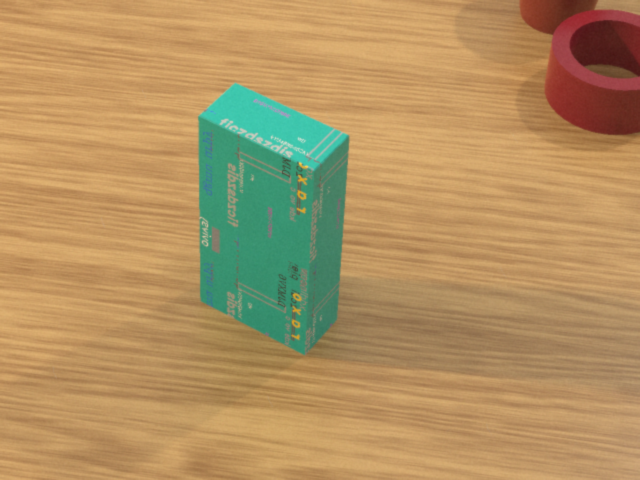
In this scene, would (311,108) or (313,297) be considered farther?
(311,108)

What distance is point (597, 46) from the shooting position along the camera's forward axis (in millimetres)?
1514

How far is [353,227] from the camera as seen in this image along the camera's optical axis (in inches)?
54.22

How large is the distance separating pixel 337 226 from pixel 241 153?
9.2 cm

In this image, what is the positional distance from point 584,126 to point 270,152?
1.280ft

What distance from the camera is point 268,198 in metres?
1.198

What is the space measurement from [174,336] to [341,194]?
0.574 ft

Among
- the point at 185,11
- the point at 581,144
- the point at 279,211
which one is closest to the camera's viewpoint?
the point at 279,211

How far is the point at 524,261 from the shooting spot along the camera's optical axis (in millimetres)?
1358

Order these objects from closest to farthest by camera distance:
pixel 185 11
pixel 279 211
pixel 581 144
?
pixel 279 211 → pixel 581 144 → pixel 185 11

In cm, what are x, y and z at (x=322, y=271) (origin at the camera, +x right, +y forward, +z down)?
(0.2, 124.2, 2.2)

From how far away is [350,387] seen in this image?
126.3cm

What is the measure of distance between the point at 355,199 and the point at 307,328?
0.556 ft

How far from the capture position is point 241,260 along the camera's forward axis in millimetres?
1257

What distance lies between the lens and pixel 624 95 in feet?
4.708

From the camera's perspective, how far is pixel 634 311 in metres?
1.326

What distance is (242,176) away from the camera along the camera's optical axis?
1200mm

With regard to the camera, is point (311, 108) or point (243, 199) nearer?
point (243, 199)

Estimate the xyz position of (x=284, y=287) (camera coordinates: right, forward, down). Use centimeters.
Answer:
(-2.5, 124.7, 3.3)

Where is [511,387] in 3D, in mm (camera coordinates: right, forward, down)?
(136, 1269, 105)

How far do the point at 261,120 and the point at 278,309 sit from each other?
0.152 metres

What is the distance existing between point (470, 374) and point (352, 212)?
182 mm
